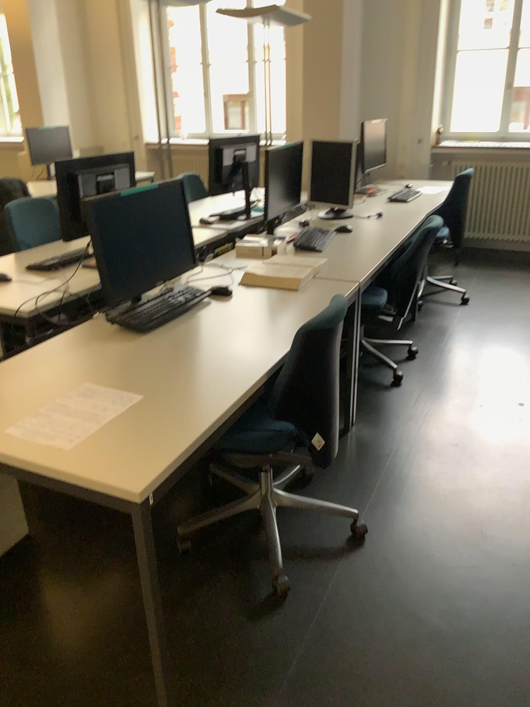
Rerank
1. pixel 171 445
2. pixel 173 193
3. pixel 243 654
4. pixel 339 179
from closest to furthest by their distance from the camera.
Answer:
pixel 171 445
pixel 243 654
pixel 173 193
pixel 339 179

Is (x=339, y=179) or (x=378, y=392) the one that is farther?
(x=339, y=179)

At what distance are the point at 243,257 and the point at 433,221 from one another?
1560 mm

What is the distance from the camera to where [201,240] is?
366 cm

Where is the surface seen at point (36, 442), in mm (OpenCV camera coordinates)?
(-560, 236, 1443)

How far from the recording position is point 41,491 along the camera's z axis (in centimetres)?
228

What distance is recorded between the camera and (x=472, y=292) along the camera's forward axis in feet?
15.8

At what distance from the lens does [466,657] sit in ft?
5.50

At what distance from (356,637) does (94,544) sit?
100cm

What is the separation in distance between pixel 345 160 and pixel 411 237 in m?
0.86

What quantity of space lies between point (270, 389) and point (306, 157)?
2.44m

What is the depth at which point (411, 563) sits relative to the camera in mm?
2025

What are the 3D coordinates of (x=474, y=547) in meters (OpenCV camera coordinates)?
(0.75, 0.72, 2.09)

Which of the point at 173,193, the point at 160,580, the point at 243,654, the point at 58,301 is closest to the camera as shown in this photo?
the point at 243,654

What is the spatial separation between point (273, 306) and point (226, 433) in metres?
0.60

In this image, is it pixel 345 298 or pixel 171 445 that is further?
pixel 345 298

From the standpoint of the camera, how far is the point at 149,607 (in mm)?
1446

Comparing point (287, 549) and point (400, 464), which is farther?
point (400, 464)

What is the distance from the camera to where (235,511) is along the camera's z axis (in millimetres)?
2127

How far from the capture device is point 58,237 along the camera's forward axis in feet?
11.9

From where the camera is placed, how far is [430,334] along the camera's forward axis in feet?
13.3

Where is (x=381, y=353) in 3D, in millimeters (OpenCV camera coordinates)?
(717, 47, 3600)

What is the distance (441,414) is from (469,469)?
492 mm
